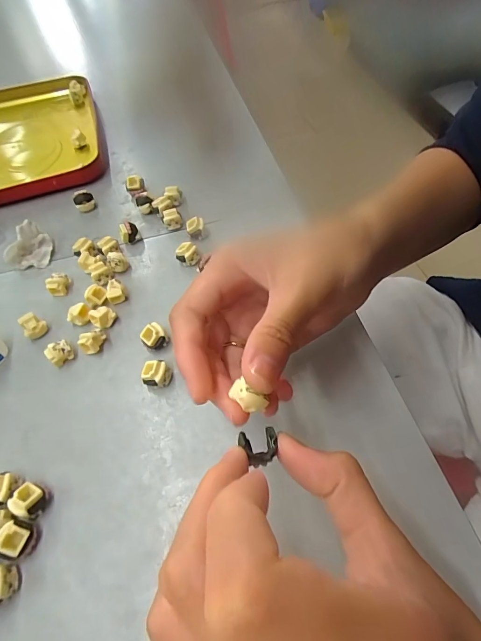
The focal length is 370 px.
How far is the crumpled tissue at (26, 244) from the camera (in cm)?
28.7
